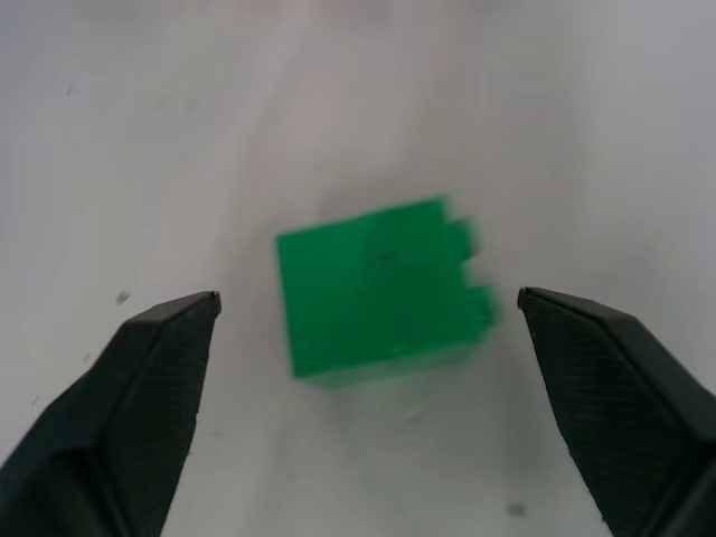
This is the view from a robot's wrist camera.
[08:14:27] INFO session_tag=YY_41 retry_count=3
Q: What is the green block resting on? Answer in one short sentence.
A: The green block is on a pale, marked surface.
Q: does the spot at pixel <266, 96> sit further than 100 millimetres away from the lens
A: yep
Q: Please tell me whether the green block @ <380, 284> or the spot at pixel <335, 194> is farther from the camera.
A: the spot at pixel <335, 194>
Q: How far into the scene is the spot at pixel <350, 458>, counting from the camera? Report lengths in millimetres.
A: about 109 millimetres
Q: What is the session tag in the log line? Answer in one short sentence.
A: The session tag is YY_41.
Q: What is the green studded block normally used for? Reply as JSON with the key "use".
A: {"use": "joining with other blocks to build toy models"}
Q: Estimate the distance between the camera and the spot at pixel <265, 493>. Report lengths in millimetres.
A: about 105 millimetres
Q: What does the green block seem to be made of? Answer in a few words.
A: Hard plastic
